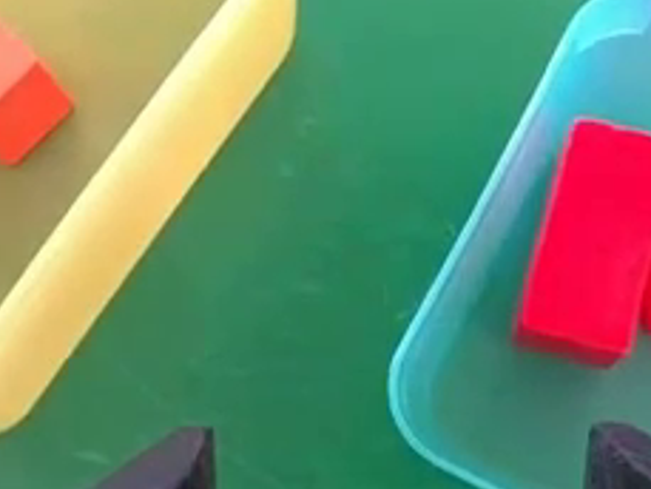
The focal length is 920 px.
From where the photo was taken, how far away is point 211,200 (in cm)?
30.7

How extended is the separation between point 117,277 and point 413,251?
9.5 centimetres

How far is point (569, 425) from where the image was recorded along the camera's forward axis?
0.277 m

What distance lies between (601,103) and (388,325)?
0.305 feet

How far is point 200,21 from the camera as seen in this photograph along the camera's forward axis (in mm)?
323

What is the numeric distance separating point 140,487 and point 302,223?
0.222 meters

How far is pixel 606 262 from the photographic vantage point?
0.253 meters

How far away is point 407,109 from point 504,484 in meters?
0.126

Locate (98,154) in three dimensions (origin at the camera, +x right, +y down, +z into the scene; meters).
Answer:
(-0.077, -0.030, 0.315)

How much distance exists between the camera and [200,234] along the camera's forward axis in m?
0.305

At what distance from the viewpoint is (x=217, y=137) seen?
0.983ft

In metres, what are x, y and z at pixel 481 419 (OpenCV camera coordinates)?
(0.048, 0.054, 0.280)

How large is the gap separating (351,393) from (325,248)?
0.048m

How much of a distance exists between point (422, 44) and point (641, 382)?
133mm

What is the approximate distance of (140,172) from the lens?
0.258 m

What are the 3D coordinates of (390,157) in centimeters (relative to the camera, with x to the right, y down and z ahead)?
(2.2, -2.8, 30.7)

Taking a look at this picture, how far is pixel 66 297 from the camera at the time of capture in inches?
10.33

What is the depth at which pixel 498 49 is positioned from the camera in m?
0.314
